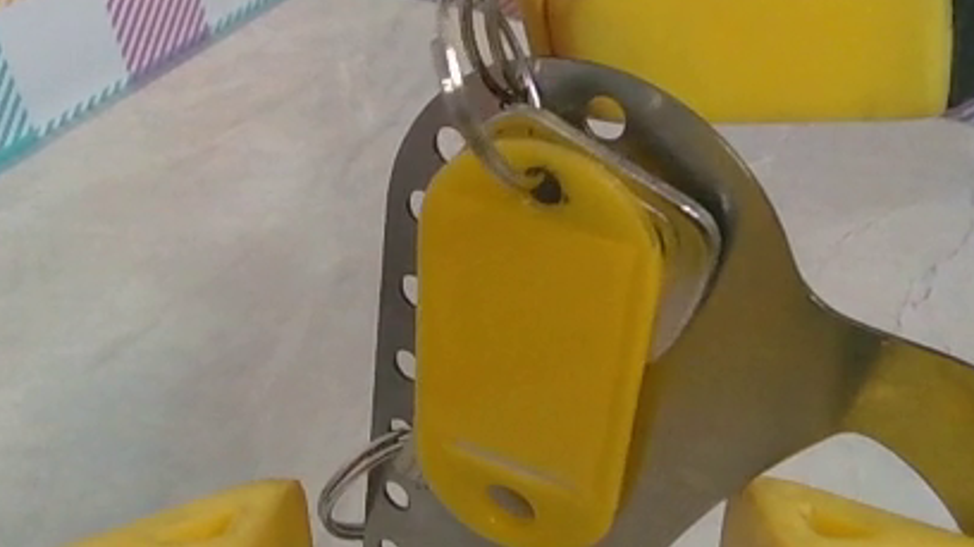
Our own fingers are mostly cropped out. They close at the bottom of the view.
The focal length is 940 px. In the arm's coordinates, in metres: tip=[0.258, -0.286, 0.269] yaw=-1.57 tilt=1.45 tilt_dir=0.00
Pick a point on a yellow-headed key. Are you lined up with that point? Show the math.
Yellow-headed key: at (528, 333)
Spot straight below the gripper: (512, 532)
Offset right in the image ≈ 0.002 m
Offset up in the image ≈ 0.006 m
Image right, in the arm's axes = (cos(yaw), sin(yaw)) = (cos(-1.57), sin(-1.57)) = (0.001, -1.000)
Image up, in the arm's axes = (-sin(yaw), cos(yaw)) = (1.000, 0.001)
Move = offset right × image right + offset up × image up = 0.002 × (0.001, -1.000) + 0.006 × (1.000, 0.001) = (0.006, -0.002) m
Target = tip + move = (0.258, -0.286) + (0.006, -0.002) = (0.264, -0.288) m
Distance to move = √(0.006² + (-0.002)²) = 0.006 m
Lined up (within 0.02 m)? 0.006 < 0.02, so yes
